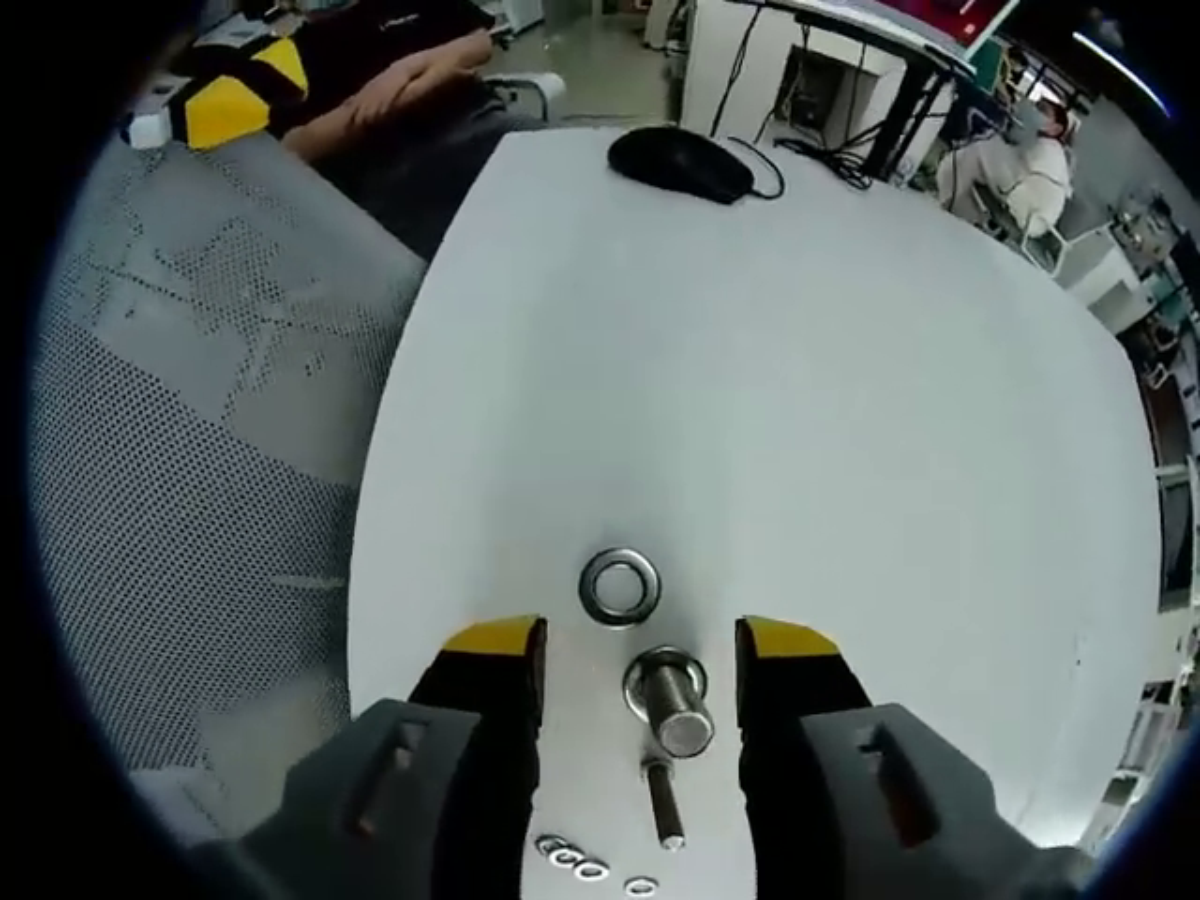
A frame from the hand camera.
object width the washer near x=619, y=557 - 37 millimeters
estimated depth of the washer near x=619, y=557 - 176 millimeters
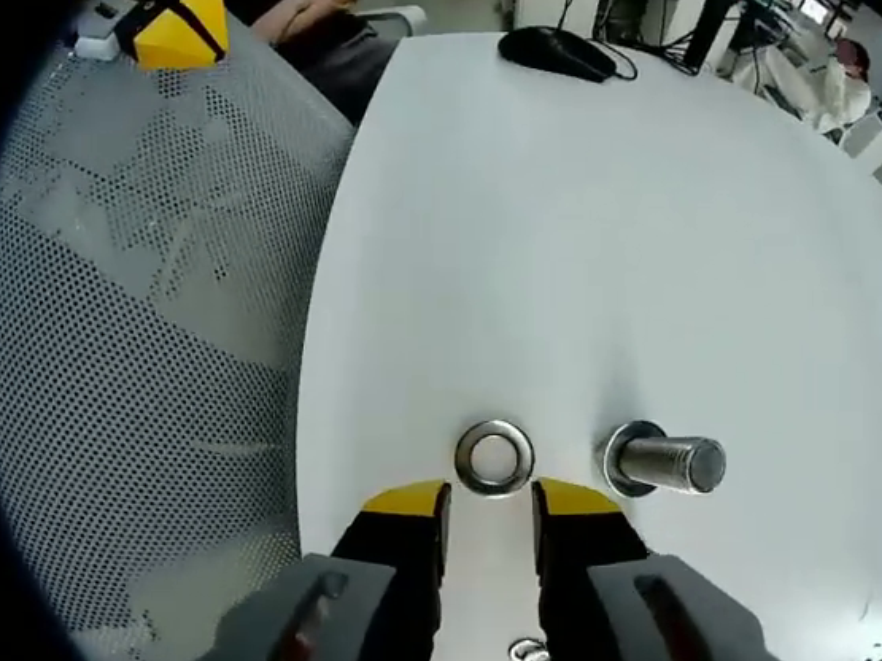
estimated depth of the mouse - 218 millimeters
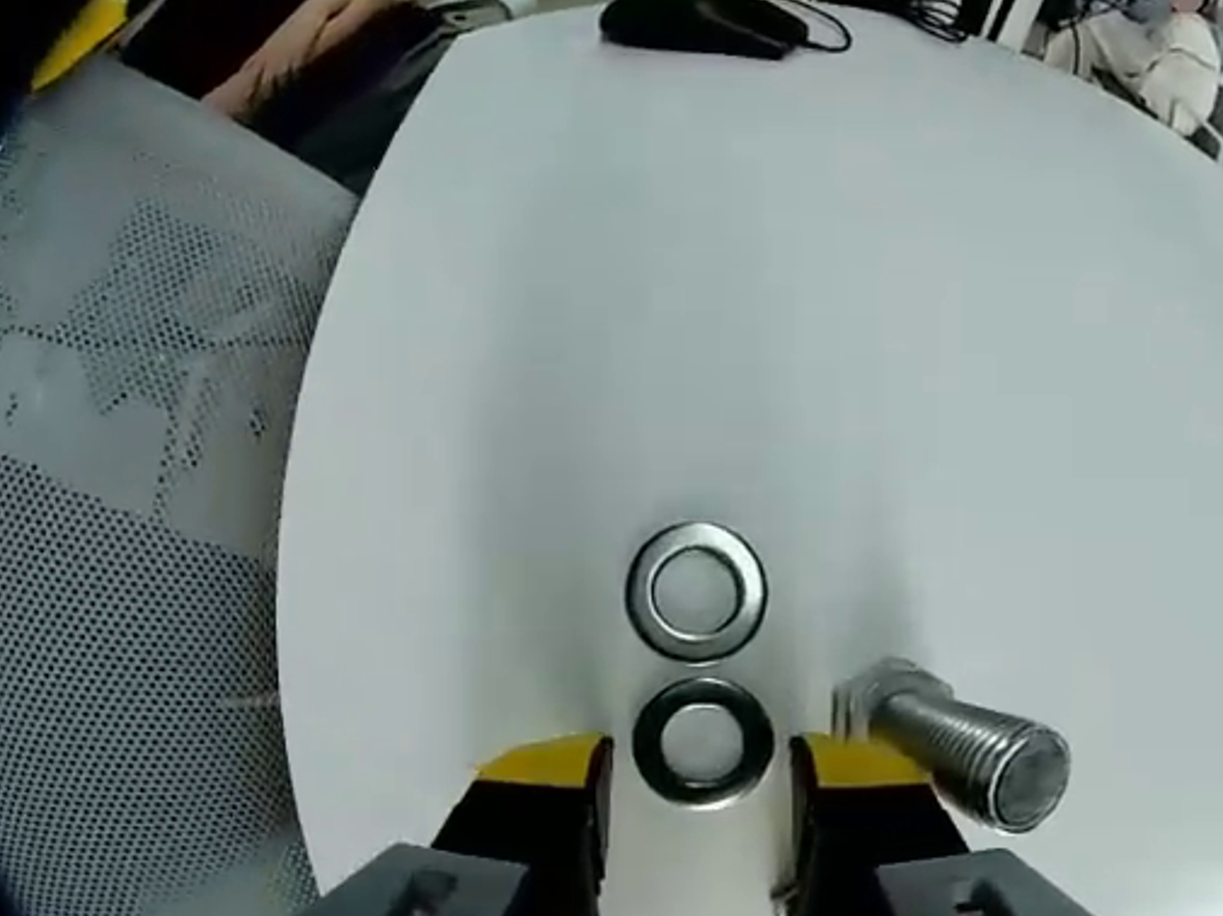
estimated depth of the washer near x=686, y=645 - 130 millimeters
